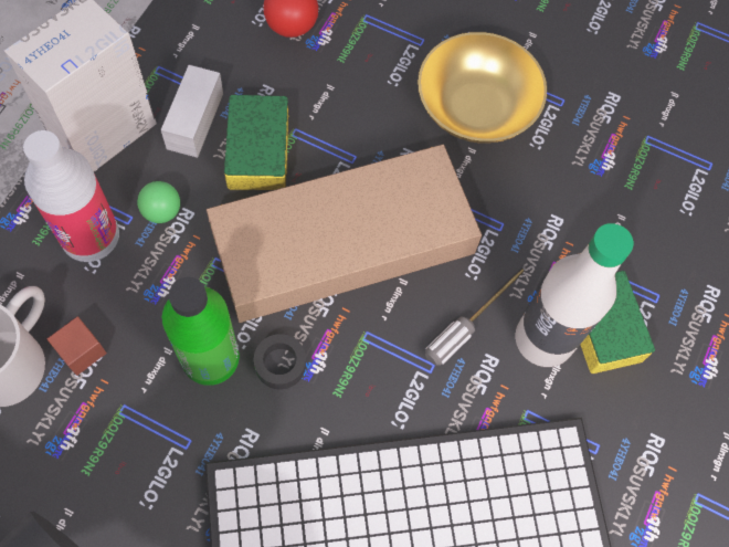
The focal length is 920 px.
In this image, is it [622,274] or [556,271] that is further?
[622,274]

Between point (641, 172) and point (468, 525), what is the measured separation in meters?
0.428

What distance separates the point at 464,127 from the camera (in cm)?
100.3

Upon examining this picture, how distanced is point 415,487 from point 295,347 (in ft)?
0.571

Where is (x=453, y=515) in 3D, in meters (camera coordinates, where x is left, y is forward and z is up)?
(-0.080, 0.830, -0.219)

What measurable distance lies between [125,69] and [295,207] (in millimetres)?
211

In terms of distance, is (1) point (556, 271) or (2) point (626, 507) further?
(2) point (626, 507)

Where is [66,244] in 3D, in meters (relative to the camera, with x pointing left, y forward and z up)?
(0.292, 0.893, 0.028)

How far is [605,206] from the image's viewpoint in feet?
3.211

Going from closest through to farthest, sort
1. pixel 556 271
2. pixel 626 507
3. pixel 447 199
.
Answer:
pixel 556 271, pixel 626 507, pixel 447 199

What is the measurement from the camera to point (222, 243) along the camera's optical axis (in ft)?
2.923

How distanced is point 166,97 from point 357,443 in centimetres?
43.6

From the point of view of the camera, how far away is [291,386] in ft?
2.898

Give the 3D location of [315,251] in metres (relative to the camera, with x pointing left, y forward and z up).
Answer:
(0.048, 0.892, 0.022)

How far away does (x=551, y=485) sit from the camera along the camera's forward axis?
0.845 meters

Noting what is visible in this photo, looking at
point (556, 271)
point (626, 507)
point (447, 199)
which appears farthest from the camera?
point (447, 199)

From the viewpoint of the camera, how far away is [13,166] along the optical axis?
1767mm

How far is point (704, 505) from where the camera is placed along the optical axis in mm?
861

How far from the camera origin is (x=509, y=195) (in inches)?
38.53

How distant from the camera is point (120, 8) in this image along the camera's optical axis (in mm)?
1922

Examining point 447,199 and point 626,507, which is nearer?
point 626,507

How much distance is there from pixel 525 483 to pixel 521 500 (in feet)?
0.051

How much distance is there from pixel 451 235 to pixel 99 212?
1.116 feet
